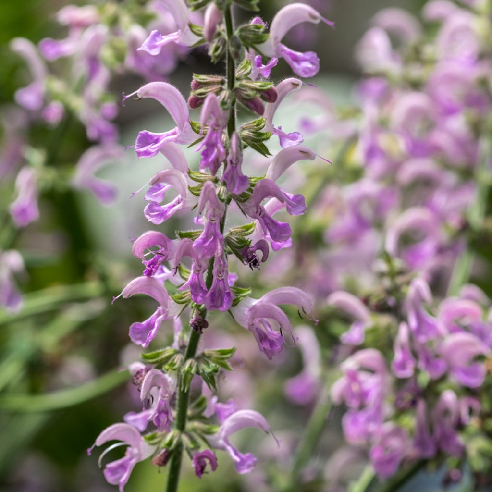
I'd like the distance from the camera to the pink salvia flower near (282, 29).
Approximately 13.6 inches.
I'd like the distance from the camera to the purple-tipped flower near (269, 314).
Approximately 13.9 inches.
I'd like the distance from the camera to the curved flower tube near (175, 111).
Approximately 13.6 inches.
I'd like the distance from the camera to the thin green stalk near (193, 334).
Approximately 13.6 inches.
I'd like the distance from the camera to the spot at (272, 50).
Approximately 13.2 inches.
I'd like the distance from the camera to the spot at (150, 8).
Approximately 20.3 inches.
